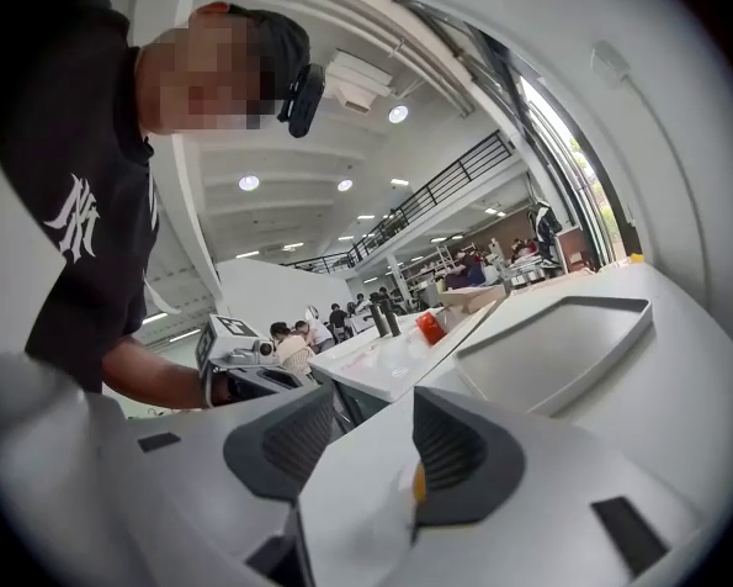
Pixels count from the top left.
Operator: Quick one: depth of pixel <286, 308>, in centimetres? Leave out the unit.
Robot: 488.6
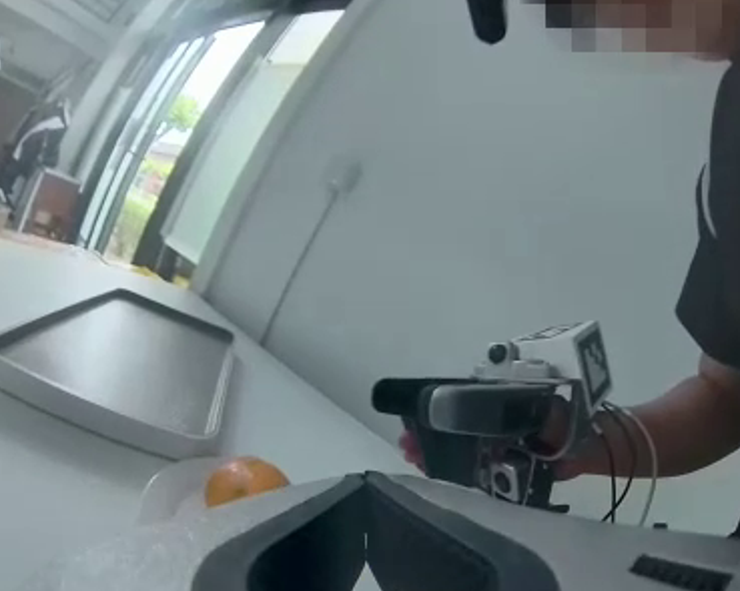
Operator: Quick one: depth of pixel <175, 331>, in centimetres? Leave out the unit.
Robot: 49.2
